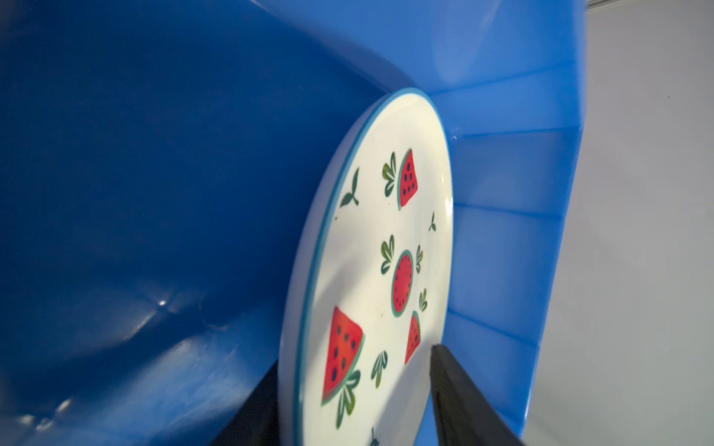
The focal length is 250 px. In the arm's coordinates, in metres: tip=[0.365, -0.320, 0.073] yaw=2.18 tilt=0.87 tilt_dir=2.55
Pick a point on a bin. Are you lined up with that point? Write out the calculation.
Bin: at (502, 231)
Spot straight below the gripper: (339, 351)
Offset right in the image ≈ 0.172 m
Offset up in the image ≈ 0.019 m
Image right, in the arm's axes = (cos(yaw), sin(yaw)) = (cos(2.18), sin(2.18)) = (-0.572, 0.820)
Image up, in the arm's axes = (-sin(yaw), cos(yaw)) = (-0.820, -0.572)
Move = offset right × image right + offset up × image up = 0.172 × (-0.572, 0.820) + 0.019 × (-0.820, -0.572) = (-0.114, 0.130) m
Goal = tip + move = (0.365, -0.320) + (-0.114, 0.130) = (0.251, -0.190) m
Length of the move = √((-0.114)² + 0.130²) = 0.173 m
Lined up (within 0.02 m)? 0.173 ≥ 0.02, so no
